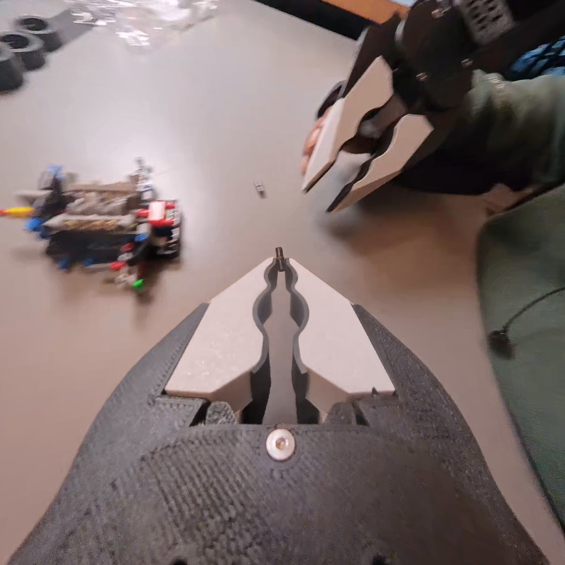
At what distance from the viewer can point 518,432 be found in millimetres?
192

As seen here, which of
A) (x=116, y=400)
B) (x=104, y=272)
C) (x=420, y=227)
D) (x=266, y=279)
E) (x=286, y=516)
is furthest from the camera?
(x=420, y=227)

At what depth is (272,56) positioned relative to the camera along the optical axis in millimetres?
376

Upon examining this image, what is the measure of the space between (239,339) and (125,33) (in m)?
0.464

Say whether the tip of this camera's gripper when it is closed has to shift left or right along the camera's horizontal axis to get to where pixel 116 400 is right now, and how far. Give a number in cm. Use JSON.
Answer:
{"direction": "left", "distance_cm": 4.3}

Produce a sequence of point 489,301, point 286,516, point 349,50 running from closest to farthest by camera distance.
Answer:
point 286,516 → point 489,301 → point 349,50

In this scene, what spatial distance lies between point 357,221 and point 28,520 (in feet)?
1.022

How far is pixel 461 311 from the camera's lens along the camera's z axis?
234 millimetres

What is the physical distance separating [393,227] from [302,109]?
0.701 ft

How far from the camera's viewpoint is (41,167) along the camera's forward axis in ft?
0.679

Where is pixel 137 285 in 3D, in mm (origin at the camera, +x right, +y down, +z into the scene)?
(-100, 2, 163)

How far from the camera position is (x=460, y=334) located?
22.2cm

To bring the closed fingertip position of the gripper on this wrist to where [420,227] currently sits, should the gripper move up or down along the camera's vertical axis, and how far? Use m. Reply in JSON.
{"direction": "up", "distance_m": 0.049}

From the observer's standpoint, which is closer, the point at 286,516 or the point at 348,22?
the point at 286,516

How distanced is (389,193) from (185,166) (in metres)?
0.235

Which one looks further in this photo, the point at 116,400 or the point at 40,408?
the point at 40,408

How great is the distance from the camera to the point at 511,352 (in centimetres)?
20.7

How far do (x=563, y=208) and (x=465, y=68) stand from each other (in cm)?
15.8

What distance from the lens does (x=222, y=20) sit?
1.292 feet

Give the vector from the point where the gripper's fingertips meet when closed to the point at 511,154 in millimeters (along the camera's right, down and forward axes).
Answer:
(274, -138, 131)

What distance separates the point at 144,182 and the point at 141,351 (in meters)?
0.134

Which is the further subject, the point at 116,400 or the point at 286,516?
the point at 116,400

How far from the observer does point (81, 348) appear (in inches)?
6.09

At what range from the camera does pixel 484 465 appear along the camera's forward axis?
51 millimetres

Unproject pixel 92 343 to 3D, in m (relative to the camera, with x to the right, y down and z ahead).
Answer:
(-0.126, 0.041, 0.157)

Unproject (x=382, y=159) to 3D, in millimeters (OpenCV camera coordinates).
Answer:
(77, -94, 182)

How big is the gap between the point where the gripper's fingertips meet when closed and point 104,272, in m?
0.135
